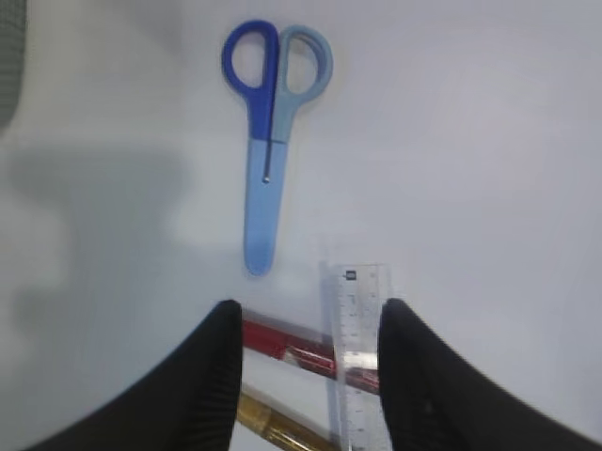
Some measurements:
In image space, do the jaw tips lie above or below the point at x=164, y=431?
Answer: In the picture, the jaw tips are above the point at x=164, y=431.
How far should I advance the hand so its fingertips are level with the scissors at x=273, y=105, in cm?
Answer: Roughly 12.6 centimetres ahead of the tips.
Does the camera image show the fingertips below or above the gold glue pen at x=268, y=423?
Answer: The fingertips appear above the gold glue pen at x=268, y=423 in the camera image.
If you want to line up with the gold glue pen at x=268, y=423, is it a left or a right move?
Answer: From what I can see, left.
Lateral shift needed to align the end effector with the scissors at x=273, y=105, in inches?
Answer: 0.7 inches to the left.
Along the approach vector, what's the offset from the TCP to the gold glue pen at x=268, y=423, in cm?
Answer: 8.6 centimetres from the fingertips.
